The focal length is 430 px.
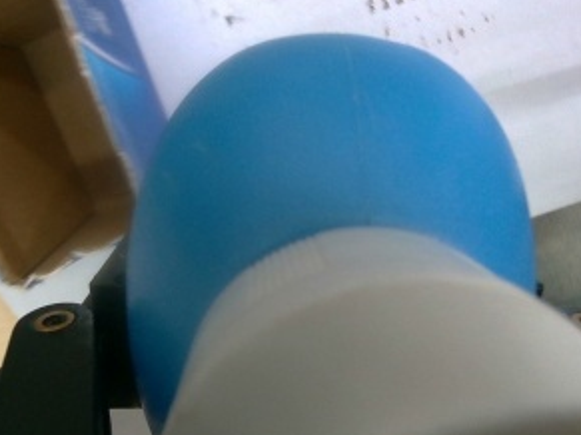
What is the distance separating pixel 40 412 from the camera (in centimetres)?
6.5

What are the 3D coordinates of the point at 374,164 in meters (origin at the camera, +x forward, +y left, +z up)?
(0.085, -0.016, 0.010)

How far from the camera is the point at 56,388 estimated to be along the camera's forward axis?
7.0 centimetres

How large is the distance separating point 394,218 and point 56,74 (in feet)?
1.210

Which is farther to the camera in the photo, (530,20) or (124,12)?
(530,20)

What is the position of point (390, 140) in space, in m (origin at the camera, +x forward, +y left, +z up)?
(0.087, -0.019, 0.015)

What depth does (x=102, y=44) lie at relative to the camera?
248mm

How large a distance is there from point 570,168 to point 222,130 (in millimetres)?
434

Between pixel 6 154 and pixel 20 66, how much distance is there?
10.1 cm

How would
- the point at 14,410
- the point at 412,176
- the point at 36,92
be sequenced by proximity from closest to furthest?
1. the point at 14,410
2. the point at 412,176
3. the point at 36,92

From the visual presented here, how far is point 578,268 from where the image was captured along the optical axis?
1.806ft

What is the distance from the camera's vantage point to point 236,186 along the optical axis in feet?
0.275

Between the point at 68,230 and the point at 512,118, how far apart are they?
1.286 ft

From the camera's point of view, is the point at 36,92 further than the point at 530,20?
No

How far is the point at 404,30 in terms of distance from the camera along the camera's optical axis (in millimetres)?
377

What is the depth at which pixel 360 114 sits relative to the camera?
0.088 meters

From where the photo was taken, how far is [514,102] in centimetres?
40.3
